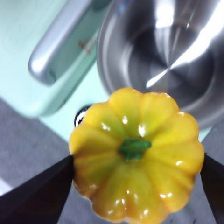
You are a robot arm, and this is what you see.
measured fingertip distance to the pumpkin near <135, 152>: 0.022 m
